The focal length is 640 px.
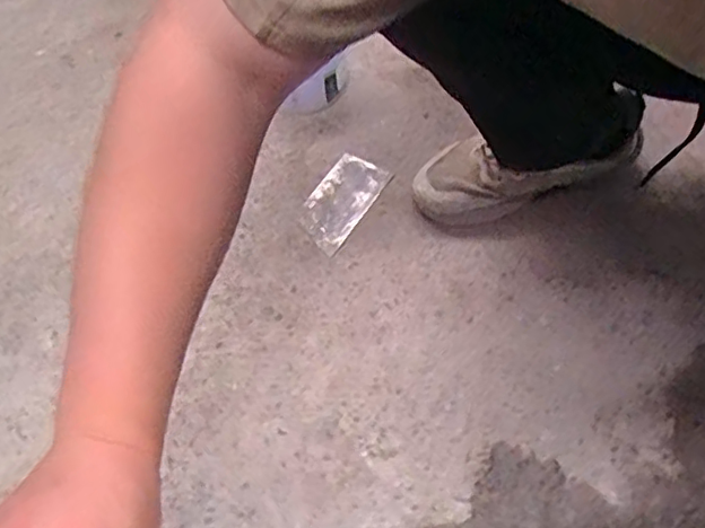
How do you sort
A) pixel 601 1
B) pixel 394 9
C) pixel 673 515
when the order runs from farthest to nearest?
pixel 673 515 > pixel 394 9 > pixel 601 1

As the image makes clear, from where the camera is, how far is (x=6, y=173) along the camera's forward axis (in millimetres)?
874

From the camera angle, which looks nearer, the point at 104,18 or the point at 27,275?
the point at 27,275

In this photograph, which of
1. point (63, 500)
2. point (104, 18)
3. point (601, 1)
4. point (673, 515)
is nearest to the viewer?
point (601, 1)

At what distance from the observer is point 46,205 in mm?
840

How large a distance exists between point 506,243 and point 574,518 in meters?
0.305

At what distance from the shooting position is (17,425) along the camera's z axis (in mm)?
691

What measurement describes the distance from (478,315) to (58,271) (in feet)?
1.657

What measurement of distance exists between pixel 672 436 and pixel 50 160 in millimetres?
830

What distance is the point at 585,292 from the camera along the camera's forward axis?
720 millimetres

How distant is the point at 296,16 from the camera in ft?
1.089

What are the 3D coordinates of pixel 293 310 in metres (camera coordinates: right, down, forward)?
(-0.068, 0.054, 0.733)

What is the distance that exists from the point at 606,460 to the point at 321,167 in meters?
0.486

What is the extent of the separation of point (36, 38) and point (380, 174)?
2.015ft

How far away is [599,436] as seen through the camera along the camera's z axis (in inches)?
25.03

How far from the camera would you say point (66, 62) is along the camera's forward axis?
1003mm

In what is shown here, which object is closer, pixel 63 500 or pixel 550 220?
pixel 63 500

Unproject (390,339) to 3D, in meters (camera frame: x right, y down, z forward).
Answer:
(0.042, 0.083, 0.706)

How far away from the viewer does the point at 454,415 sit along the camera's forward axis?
2.159 ft

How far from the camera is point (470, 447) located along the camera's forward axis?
64.0 centimetres

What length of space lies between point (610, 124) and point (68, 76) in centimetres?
79.4

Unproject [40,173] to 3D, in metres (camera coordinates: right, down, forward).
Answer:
(-0.422, -0.123, 0.866)

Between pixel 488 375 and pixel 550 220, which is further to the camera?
pixel 550 220
